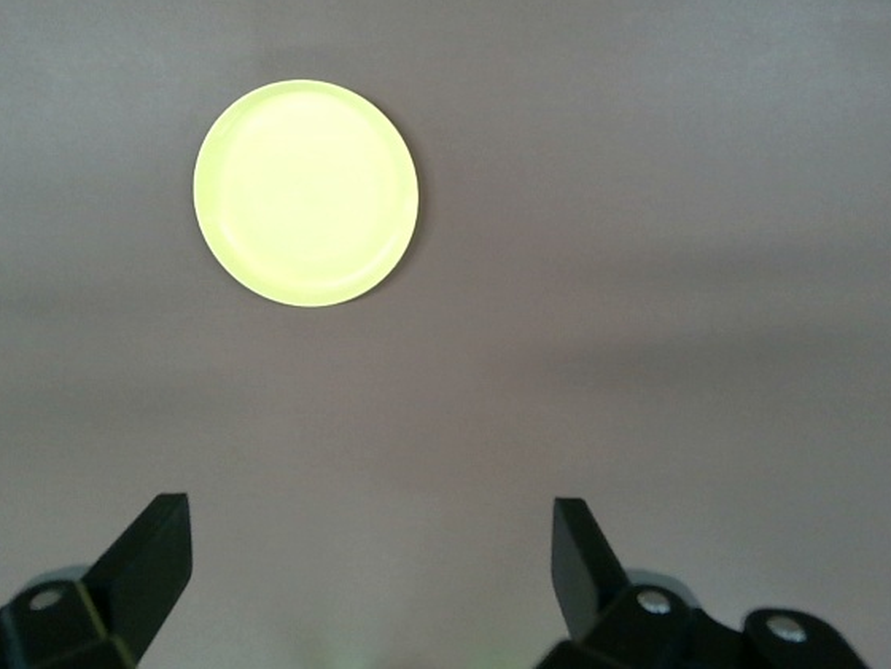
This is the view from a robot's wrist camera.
- How far sideways, vertically and forward or back is the yellow plate located at (304, 183) from the tool tip (inches)? Format: JSON Use signs: + is right and down and forward.
- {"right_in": -3.2, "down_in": -4.2, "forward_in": 14.3}
